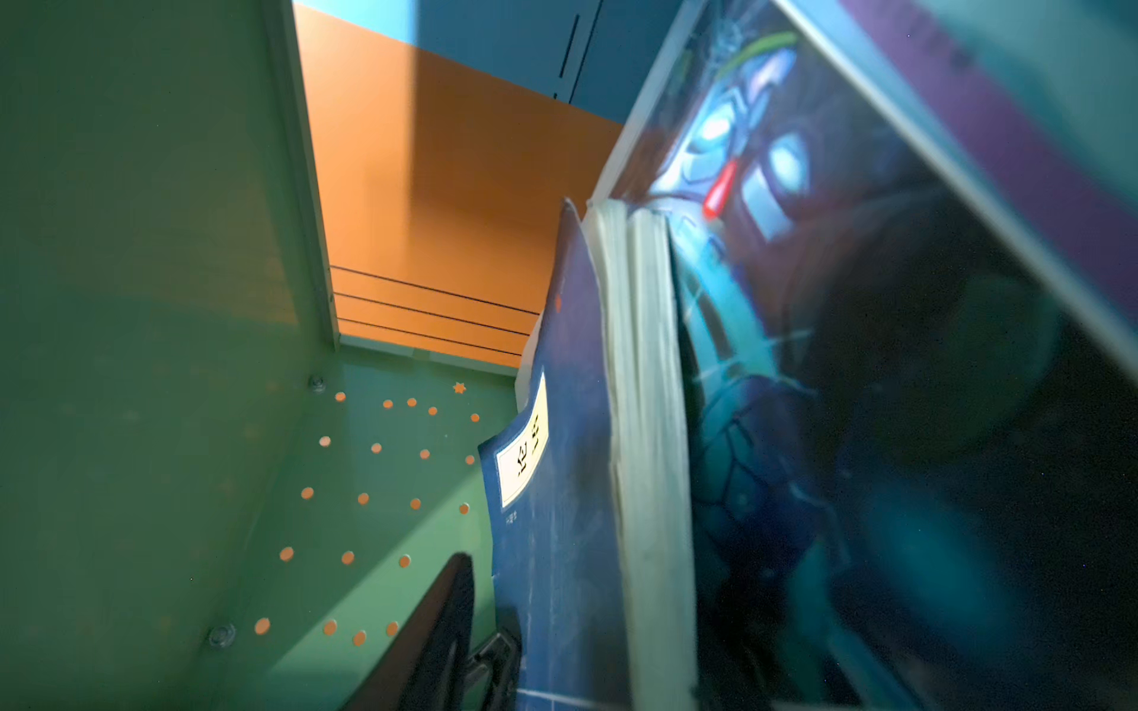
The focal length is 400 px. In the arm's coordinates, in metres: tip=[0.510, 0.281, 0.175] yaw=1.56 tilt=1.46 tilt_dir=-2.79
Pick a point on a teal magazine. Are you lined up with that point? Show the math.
Teal magazine: at (831, 431)
Where the gripper would land if it went straight down: (658, 581)
Offset right in the picture: about 0.060 m
Offset up in the picture: about 0.007 m
Picture right, in the arm's axes = (cos(yaw), sin(yaw)) = (cos(1.56), sin(1.56)) = (0.011, 1.000)
Picture up, in the arm's axes = (-sin(yaw), cos(yaw)) = (-1.000, 0.011)
Move = offset right * picture right + offset up * picture up = 0.060 * (0.011, 1.000) + 0.007 * (-1.000, 0.011) = (-0.006, 0.060) m
Target = tip + move = (0.510, 0.281) + (-0.006, 0.060) = (0.504, 0.341) m
Length of the move = sqrt((-0.006)^2 + 0.060^2) = 0.060 m
Lined up (within 0.02 m)? 0.060 >= 0.02, so no
